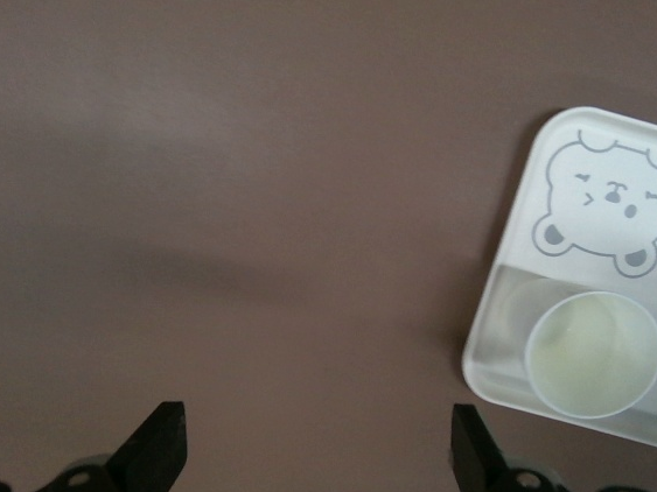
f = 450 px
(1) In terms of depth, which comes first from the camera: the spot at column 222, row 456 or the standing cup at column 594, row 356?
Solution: The standing cup at column 594, row 356.
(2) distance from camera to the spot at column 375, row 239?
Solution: ~33.5 cm.
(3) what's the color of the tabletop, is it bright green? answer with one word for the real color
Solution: brown
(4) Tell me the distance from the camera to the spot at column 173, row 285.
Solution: ~35.3 cm.
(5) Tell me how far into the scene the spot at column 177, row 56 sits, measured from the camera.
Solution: ~32.8 cm.
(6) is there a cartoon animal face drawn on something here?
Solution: yes, there's a cartoon animal face drawn in grey lines.
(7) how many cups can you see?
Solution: there is one cup.
